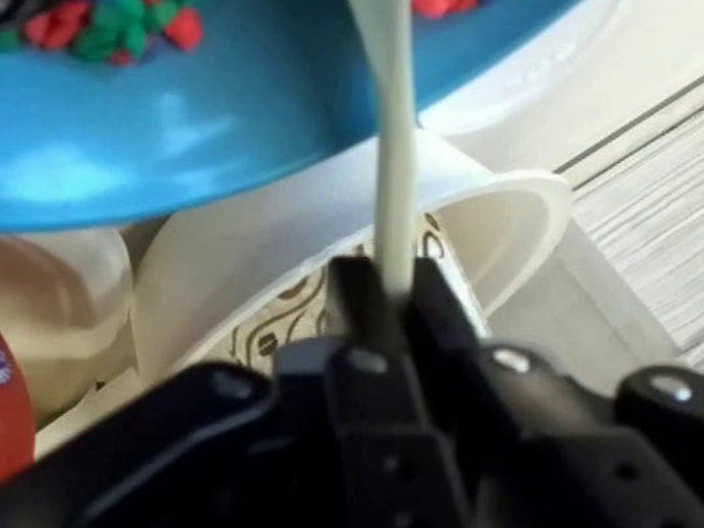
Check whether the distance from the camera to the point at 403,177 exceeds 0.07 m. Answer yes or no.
yes
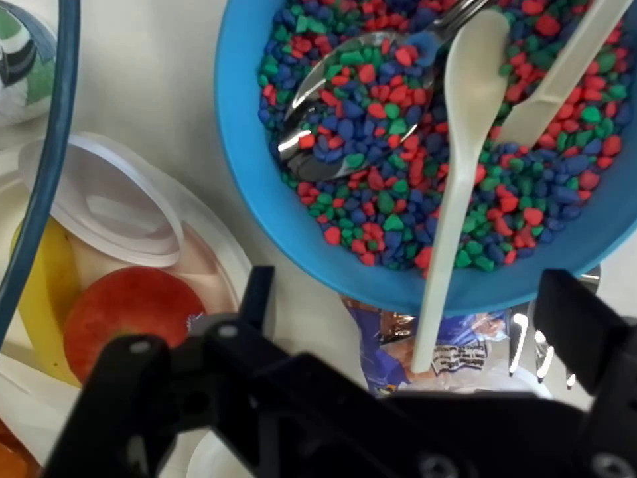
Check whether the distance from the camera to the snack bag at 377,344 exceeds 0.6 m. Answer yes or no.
no
